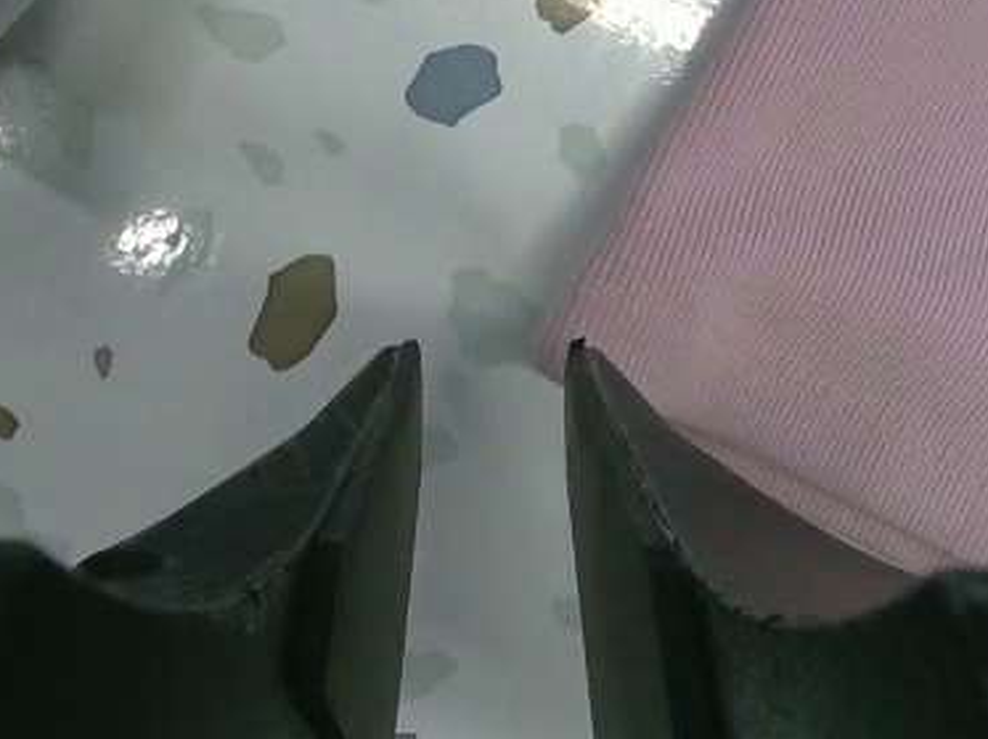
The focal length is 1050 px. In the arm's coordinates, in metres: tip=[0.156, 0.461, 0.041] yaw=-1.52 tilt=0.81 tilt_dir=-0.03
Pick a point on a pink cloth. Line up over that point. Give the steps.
Pink cloth: pixel (965, 266)
Spot straight below the gripper: (480, 344)
Gap right in the picture: about 0.086 m
Gap up in the picture: about 0.012 m
Picture right, in the arm's axes = (cos(yaw), sin(yaw)) = (cos(-1.52), sin(-1.52)) = (0.051, -0.999)
Picture up, in the arm's axes = (-sin(yaw), cos(yaw)) = (0.999, 0.051)
Move = gap right * picture right + gap up * picture up = 0.086 * (0.051, -0.999) + 0.012 * (0.999, 0.051) = (0.016, -0.085) m
Goal = tip + move = (0.156, 0.461) + (0.016, -0.085) = (0.172, 0.376) m
Length of the move = sqrt(0.016^2 + (-0.085)^2) = 0.086 m
Lined up to begin with (within 0.02 m)? 0.086 >= 0.02, so no
